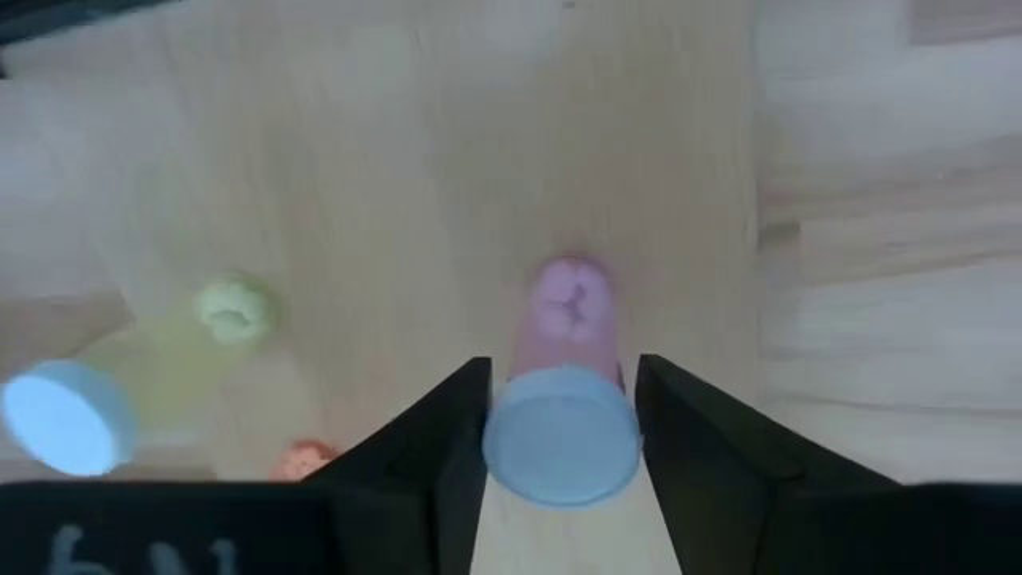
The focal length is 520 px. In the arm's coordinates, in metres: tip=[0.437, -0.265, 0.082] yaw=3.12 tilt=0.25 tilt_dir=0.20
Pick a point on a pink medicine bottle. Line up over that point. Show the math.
Pink medicine bottle: pixel (558, 380)
Where the gripper would land: (569, 376)
Gap right in the image ≈ 0.001 m
Gap up in the image ≈ 0.013 m
Image right, in the arm's axes = (cos(yaw), sin(yaw)) = (cos(3.12), sin(3.12)) = (-1.000, 0.022)
Image up, in the arm's axes = (-sin(yaw), cos(yaw)) = (-0.022, -1.000)
Move = gap right × image right + gap up × image up = 0.001 × (-1.000, 0.022) + 0.013 × (-0.022, -1.000) = (-0.001, -0.013) m
Goal = tip + move = (0.437, -0.265) + (-0.001, -0.013) = (0.436, -0.278) m
Distance to move = √((-0.001)² + (-0.013)²) = 0.013 m
Lined up to begin with (within 0.02 m)? 0.013 < 0.02, so yes
